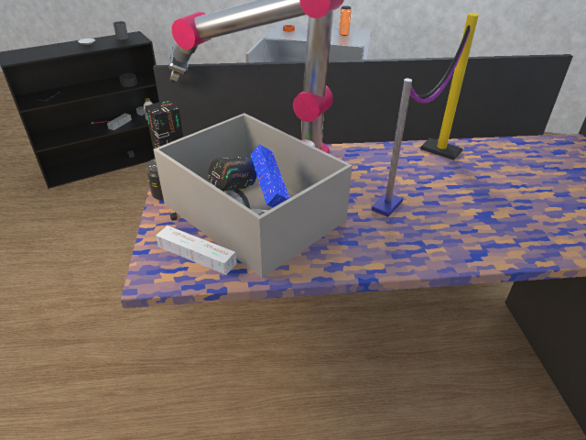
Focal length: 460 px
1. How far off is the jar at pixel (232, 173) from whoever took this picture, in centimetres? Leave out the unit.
109.9
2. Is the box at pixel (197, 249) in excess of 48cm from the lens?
yes
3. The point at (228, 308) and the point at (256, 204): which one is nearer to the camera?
point at (256, 204)
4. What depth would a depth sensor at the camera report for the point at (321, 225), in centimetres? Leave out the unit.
113.6
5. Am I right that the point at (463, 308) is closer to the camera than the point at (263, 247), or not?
no
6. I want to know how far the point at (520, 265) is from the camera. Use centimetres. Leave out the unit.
108.8
